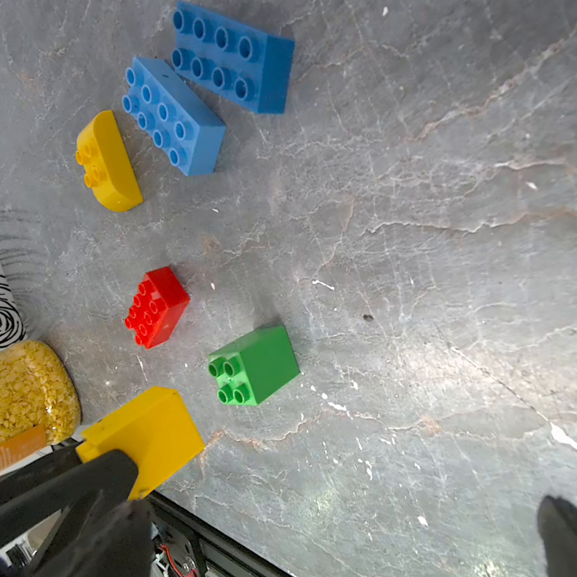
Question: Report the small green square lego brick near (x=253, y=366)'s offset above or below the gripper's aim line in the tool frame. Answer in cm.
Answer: Move the gripper 5.0 centimetres down.

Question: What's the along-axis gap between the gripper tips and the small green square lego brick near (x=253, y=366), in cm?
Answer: 12.5 centimetres along the approach axis.

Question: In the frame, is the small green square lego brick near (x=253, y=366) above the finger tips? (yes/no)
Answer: Yes.

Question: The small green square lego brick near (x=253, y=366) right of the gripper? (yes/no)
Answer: No.

